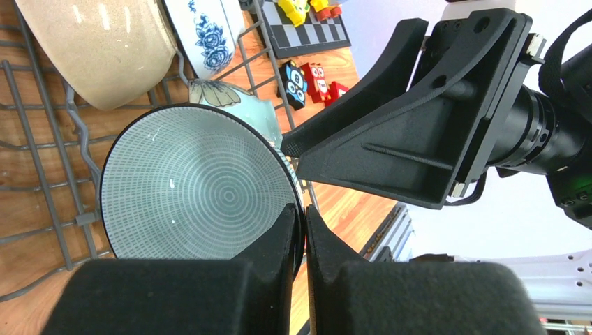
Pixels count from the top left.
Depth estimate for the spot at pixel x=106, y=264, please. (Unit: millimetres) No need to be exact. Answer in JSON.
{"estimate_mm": 34}
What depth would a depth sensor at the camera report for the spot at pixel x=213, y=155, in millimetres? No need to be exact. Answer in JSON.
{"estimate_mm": 168}
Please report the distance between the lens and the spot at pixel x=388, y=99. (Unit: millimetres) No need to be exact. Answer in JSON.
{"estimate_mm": 192}
